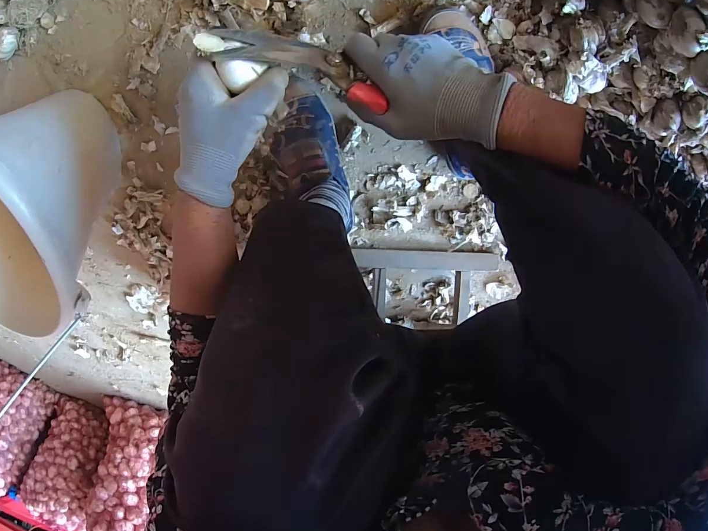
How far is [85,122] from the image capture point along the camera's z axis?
0.35 metres

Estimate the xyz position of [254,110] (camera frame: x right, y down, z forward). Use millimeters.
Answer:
(-70, -114, 242)

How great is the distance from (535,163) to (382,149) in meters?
0.28

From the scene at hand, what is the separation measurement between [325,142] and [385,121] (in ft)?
0.55

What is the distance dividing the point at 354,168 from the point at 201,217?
0.949 feet

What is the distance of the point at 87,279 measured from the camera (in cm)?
65.2

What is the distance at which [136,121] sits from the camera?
0.42 meters

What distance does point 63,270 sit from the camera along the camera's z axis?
0.942ft

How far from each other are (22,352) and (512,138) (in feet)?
5.28

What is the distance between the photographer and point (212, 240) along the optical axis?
275 millimetres

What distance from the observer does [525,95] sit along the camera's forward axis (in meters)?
0.22

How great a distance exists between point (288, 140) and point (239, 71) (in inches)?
7.65

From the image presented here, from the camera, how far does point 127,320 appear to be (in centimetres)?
74.9

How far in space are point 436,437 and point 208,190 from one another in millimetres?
245

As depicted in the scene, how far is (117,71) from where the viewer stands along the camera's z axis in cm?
36.3

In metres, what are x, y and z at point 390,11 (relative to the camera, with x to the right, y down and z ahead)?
(0.057, -0.297, 0.352)

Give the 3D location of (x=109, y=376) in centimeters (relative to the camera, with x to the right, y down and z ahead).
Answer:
(-80.8, 39.2, 98.2)

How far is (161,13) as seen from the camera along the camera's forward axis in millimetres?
322
